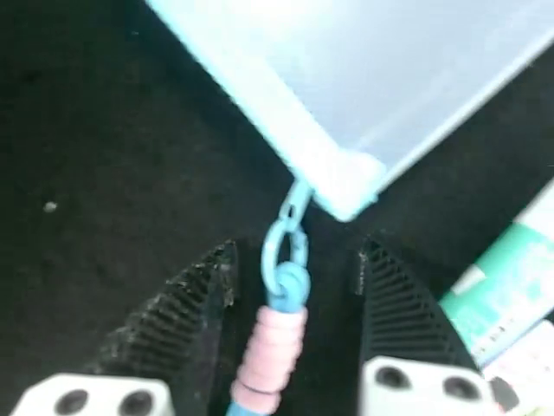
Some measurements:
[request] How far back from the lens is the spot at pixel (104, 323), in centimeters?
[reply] 13.1 centimeters.
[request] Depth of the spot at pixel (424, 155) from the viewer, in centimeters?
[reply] 13.3 centimeters.
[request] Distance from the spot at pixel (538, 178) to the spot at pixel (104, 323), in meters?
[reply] 0.157 meters.
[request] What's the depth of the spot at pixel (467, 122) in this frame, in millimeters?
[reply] 132 millimeters.
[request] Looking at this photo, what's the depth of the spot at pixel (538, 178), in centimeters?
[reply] 13.7 centimeters.
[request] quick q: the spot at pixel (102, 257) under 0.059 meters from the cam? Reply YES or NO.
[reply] NO.
